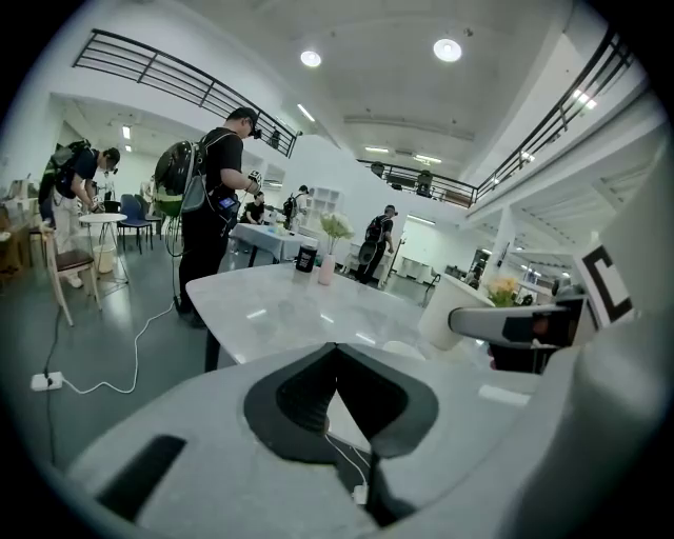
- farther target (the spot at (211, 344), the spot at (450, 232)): The spot at (450, 232)
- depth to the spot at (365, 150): 6.46 m
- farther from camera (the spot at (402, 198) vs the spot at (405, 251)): The spot at (405, 251)
